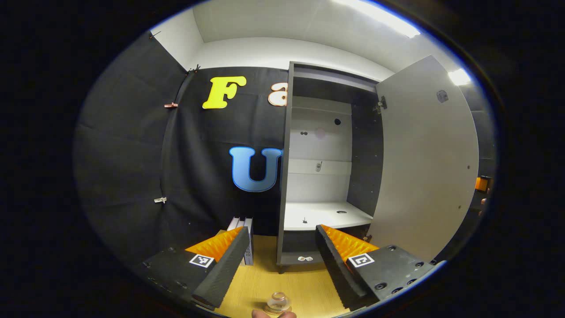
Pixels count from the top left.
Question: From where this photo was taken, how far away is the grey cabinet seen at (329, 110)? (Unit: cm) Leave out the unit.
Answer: 67.6

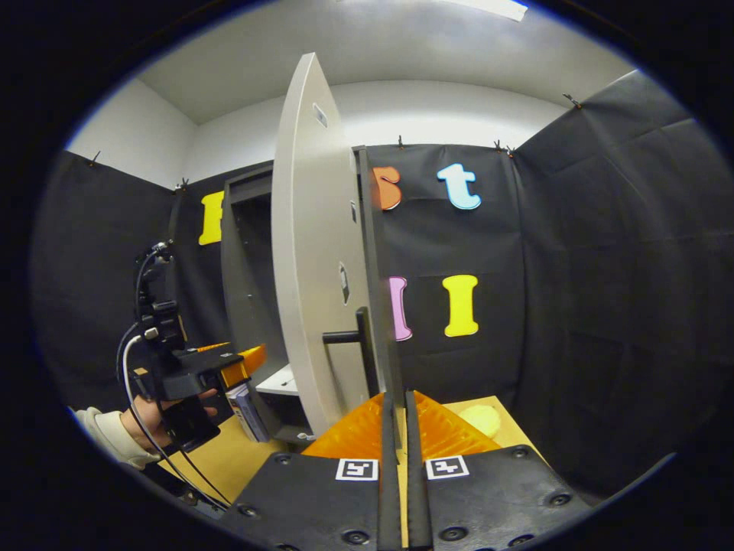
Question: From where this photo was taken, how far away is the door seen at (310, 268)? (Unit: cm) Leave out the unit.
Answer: 15.5

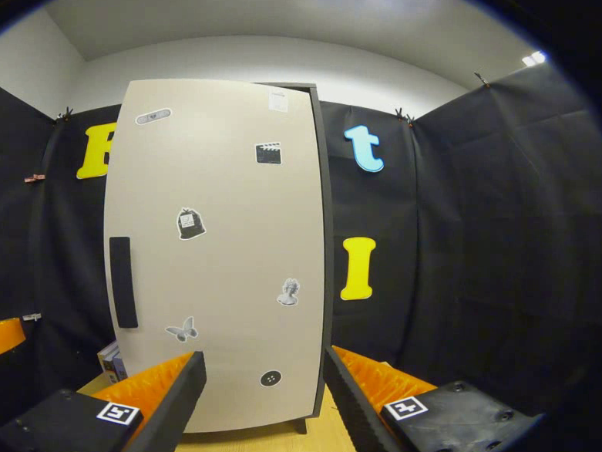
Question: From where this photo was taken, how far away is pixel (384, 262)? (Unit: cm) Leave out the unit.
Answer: 104.0

